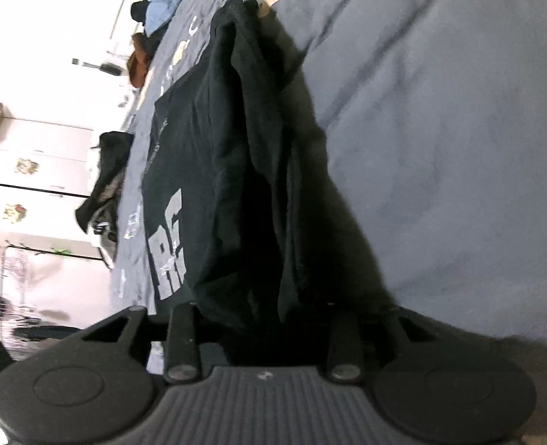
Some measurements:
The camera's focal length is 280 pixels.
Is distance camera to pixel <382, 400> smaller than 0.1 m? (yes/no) Yes
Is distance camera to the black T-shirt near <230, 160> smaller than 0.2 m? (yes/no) Yes
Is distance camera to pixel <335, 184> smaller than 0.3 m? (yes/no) Yes
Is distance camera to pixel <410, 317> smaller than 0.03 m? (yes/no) No
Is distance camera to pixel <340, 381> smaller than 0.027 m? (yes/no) No
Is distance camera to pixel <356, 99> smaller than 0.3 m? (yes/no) Yes
